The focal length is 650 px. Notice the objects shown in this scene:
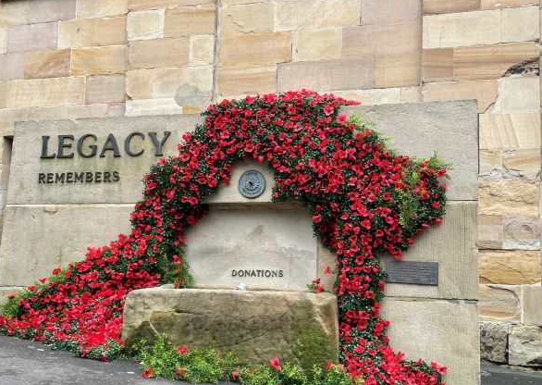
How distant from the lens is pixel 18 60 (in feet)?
35.1

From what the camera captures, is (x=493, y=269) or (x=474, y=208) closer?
(x=474, y=208)

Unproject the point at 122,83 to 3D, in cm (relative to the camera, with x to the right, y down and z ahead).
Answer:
(-232, -170, 1009)

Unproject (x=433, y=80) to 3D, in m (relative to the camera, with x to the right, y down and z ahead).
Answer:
(2.15, -1.48, 8.65)

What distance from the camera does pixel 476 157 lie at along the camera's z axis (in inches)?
237

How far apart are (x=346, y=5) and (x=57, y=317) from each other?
19.0 ft

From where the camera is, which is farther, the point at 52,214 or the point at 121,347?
the point at 52,214

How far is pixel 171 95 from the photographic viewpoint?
380 inches

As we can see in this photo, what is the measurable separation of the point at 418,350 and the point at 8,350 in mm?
3612

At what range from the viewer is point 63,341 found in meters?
6.00

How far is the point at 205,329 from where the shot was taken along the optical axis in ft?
17.7

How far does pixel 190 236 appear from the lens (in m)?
6.68

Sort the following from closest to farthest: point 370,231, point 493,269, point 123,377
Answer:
point 123,377
point 370,231
point 493,269

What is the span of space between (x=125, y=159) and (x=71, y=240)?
1.04 meters

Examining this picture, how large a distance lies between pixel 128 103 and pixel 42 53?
6.50 feet

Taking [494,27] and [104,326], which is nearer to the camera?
[104,326]

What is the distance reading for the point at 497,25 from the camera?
334 inches

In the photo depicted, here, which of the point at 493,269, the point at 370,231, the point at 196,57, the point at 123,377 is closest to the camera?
the point at 123,377

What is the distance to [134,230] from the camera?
21.9 feet

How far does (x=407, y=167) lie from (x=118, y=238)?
3.01m

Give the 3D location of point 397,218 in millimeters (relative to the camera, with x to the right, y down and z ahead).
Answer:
(1131, 236, 5858)

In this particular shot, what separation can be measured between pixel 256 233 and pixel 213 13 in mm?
4454

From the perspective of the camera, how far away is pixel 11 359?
5.30 meters
